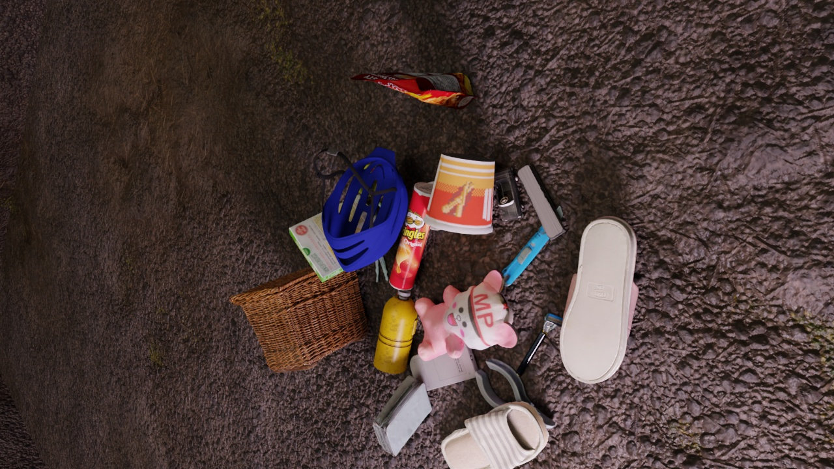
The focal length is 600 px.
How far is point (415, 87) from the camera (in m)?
1.005
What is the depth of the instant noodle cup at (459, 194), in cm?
104.6
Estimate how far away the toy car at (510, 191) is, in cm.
104.5
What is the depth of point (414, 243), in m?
1.128
